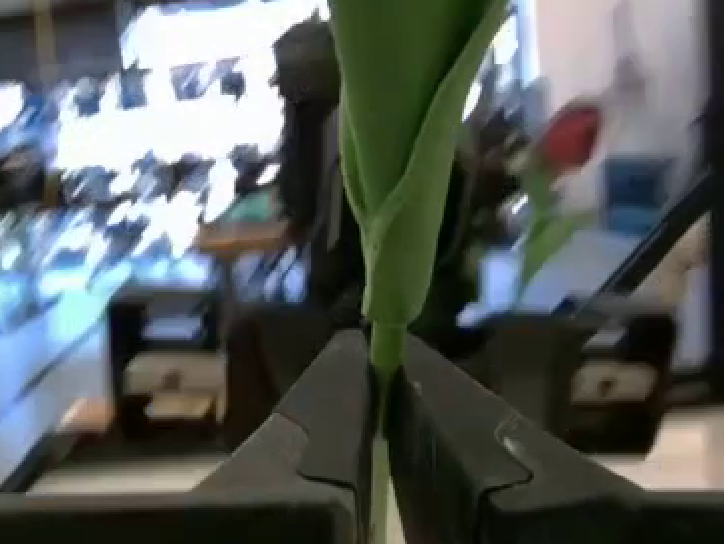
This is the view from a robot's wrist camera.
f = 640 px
the spot at pixel [389, 463] range from camera (centimetres): 9.5
the spot at pixel [433, 539] camera distance (centimetres): 7.6
foreground pick, the spot at pixel [219, 112] vs the spot at pixel [399, 100]: spot at pixel [399, 100]
depth excess of the spot at pixel [209, 24] over the spot at pixel [397, 191] (centimetres): 379.6
the spot at pixel [177, 92] / the spot at pixel [389, 463] distance (centimetres): 416.8
the spot at pixel [399, 100]–the spot at pixel [209, 24] distance (centimetres): 420.0
